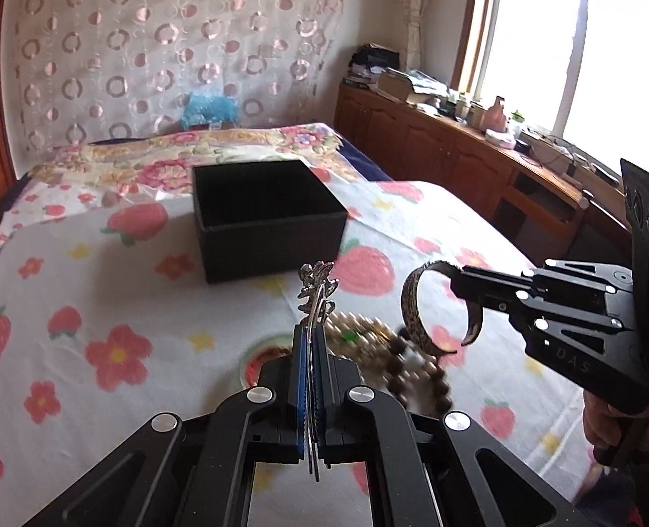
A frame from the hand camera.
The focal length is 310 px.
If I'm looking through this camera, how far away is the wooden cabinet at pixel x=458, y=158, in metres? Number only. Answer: 1.366
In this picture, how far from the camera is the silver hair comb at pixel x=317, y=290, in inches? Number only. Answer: 5.6
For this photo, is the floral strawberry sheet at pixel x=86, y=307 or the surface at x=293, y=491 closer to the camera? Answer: surface at x=293, y=491
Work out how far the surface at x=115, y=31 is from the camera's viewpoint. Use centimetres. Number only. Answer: 109.5
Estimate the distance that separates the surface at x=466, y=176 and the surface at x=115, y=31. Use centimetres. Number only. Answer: 218.1
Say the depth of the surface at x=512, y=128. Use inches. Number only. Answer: 51.7
